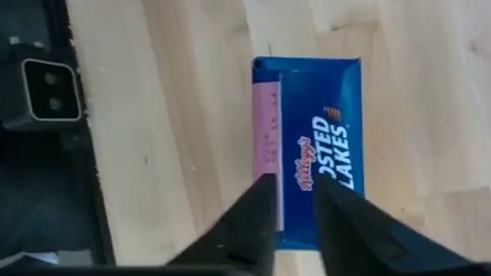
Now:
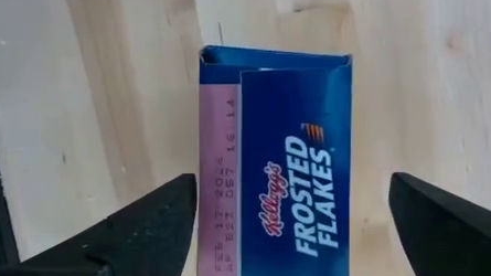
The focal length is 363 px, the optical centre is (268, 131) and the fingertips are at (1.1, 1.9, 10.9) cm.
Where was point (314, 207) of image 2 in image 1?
[335, 168]
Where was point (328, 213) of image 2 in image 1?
[346, 173]
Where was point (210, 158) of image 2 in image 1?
[260, 135]
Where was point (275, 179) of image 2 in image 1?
[306, 148]
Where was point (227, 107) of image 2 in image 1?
[271, 98]
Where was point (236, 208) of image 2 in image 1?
[279, 170]
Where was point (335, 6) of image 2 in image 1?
[367, 23]
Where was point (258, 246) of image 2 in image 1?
[295, 199]
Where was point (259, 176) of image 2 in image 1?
[295, 146]
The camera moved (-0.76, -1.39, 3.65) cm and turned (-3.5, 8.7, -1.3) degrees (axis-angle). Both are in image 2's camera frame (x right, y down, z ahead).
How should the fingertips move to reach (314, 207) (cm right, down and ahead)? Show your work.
In image 1: (335, 168)
Lens distortion: small
Corrected for the turn = (335, 168) rotated by (3.5, -8.7, 1.3) degrees = (278, 146)
Shift in y = 146 − 207 = -61 px
Pixels from centre = 146 − 131 = 15 px
Depth = (focal length × move down − pixels from centre × move ahead) ÷ shift = (363 × (-1.39) − 15 × 3.65) ÷ (-61) = (-504.57 − 54.75) ÷ (-61) = -559.32 ÷ (-61) = 9.2 cm
Right of the camera = (x − centre x) × depth ÷ focal length = (314 − 268) × 9.2 ÷ 363 = 1.2 cm
Down from the camera = (y − centre y) × depth ÷ focal length = (207 − 131) × 9.2 ÷ 363 = 1.9 cm
Offset = (right, down, depth) − fingertips = (1.2, 1.9, 9.2) − (1.1, 1.9, 10.9) = (0.1, 0.0, -1.7) cm
Would closing now pinch that exact spot? yes
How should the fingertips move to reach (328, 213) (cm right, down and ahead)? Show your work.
In image 1: (346, 173)
Lens distortion: small
Corrected for the turn = (346, 173) rotated by (3.5, -8.7, 1.3) degrees = (289, 151)
Shift in y = 151 − 213 = -62 px
Pixels from centre = 151 − 131 = 20 px
Depth = (focal length × move down − pixels from centre × move ahead) ÷ shift = (363 × (-1.39) − 20 × 3.65) ÷ (-62) = (-504.57 − 73) ÷ (-62) = -577.57 ÷ (-62) = 9.3 cm
Right of the camera = (x − centre x) × depth ÷ focal length = (328 − 268) × 9.3 ÷ 363 = 1.5 cm
Down from the camera = (y − centre y) × depth ÷ focal length = (213 − 131) × 9.3 ÷ 363 = 2.1 cm
Offset = (right, down, depth) − fingertips = (1.5, 2.1, 9.3) − (1.1, 1.9, 10.9) = (0.4, 0.2, -1.6) cm
Would closing now pinch that exact spot? yes
